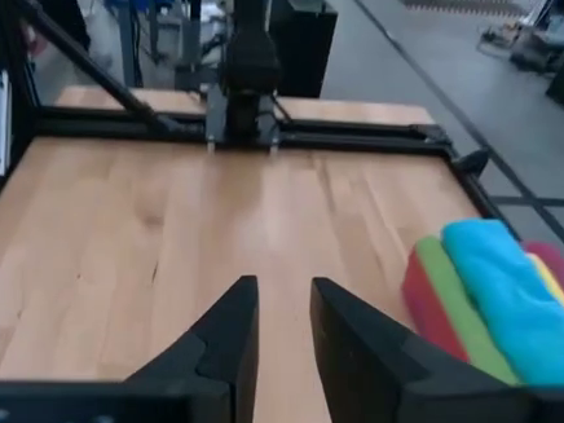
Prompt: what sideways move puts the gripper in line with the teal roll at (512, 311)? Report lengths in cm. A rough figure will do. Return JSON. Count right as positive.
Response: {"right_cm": 24}

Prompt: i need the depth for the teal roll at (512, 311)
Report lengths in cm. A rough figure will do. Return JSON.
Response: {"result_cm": 38}

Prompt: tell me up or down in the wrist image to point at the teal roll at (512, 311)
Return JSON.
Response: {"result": "down"}

